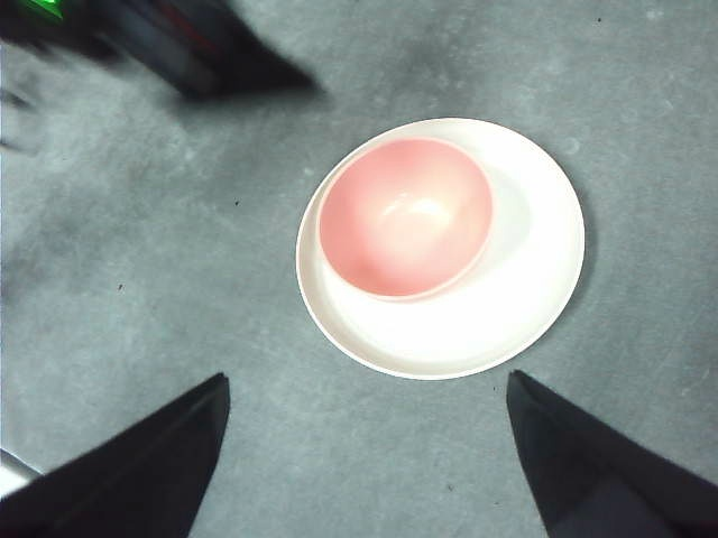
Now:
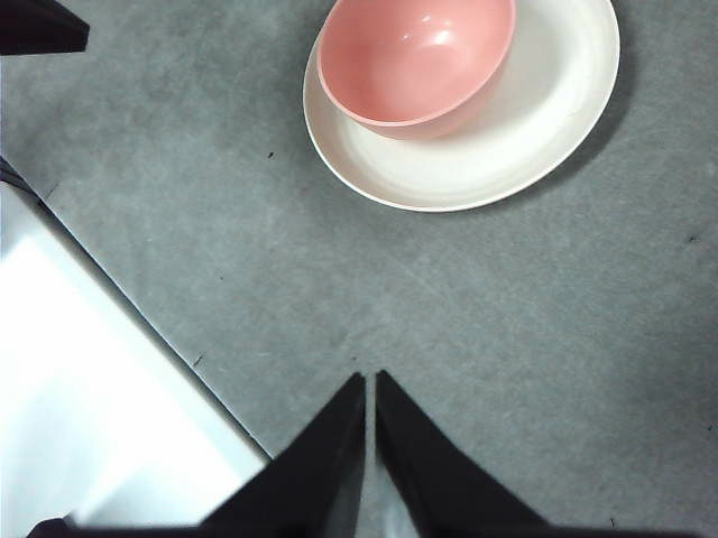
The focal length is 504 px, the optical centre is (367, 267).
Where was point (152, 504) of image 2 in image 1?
out of view
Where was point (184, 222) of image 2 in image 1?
[51, 366]
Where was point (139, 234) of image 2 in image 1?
[10, 390]
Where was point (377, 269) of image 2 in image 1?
[228, 352]
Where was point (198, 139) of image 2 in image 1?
[52, 292]
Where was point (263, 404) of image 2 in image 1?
hidden
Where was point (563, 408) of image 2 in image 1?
[392, 411]
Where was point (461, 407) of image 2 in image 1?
[318, 440]
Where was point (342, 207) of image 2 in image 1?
[190, 312]
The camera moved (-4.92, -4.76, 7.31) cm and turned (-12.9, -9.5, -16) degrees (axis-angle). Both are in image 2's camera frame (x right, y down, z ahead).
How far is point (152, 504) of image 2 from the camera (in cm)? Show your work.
Same point in image 1: out of view, so can't triangulate
Depth ≈ 33.2 cm
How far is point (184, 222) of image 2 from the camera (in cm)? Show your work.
Same point in image 1: (51, 366)
Lens distortion: small
Without the rotation = (51, 366) rotated by (12.9, 9.5, 16) degrees = (158, 177)
Shift in y = 177 - 222 = -45 px
Pixels from centre = 177 - 267 = -90 px
Depth = (focal length * move down - pixels from centre * move ahead) / shift = (504 * (-4.76) - (-90) * 7.31) / (-45) = (-2399.04 - (-657.9)) / (-45) = -1741.14 / (-45) = 38.7 cm
